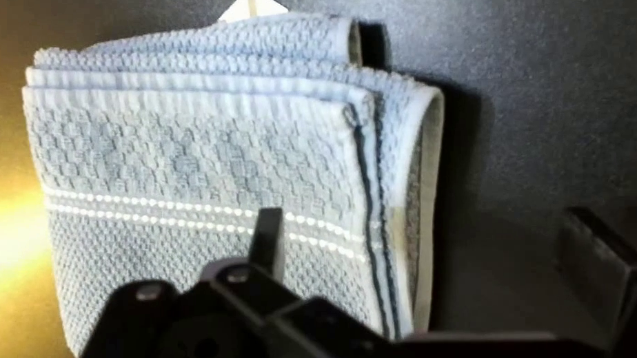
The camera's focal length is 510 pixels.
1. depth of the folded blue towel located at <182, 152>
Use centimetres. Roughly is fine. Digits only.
24
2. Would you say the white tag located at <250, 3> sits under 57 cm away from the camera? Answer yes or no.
Yes
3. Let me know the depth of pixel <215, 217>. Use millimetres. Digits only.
244
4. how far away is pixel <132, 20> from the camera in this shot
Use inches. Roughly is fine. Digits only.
11
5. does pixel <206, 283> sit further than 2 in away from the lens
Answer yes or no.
Yes
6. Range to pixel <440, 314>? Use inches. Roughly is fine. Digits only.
9
